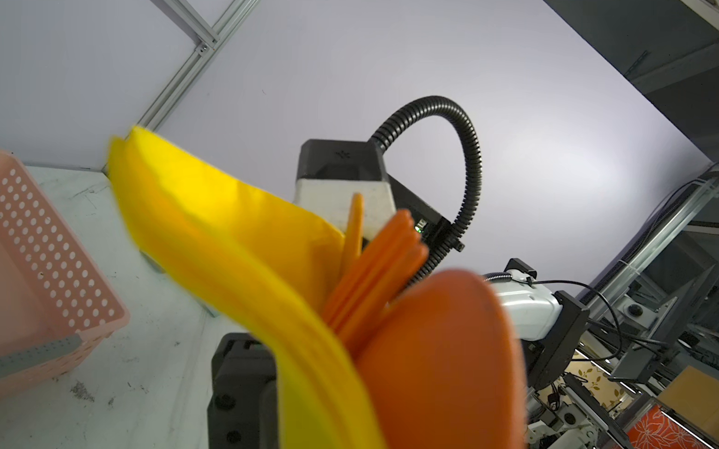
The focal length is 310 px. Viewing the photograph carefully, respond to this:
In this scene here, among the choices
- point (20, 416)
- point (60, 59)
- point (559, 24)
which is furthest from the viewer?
point (559, 24)

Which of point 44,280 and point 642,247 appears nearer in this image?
point 44,280

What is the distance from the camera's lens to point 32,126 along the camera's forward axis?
502 millimetres

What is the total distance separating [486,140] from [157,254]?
29.74 inches

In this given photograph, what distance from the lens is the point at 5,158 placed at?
0.377 metres

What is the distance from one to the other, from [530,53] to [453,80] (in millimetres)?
172

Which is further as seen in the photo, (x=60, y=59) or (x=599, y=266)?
(x=599, y=266)

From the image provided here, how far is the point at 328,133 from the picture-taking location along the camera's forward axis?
2.376 feet

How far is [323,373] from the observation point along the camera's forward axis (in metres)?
0.061

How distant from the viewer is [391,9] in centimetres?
69.5

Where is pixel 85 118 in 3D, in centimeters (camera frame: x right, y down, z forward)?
(-55.6, -20.0, 57.9)

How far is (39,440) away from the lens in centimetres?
28.8

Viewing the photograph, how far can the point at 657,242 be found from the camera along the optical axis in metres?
0.710

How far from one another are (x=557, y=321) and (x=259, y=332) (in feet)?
1.267

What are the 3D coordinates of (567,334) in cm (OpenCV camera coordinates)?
(22.2, 10.9, 36.3)

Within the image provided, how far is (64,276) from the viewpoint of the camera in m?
0.367

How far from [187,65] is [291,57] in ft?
0.813
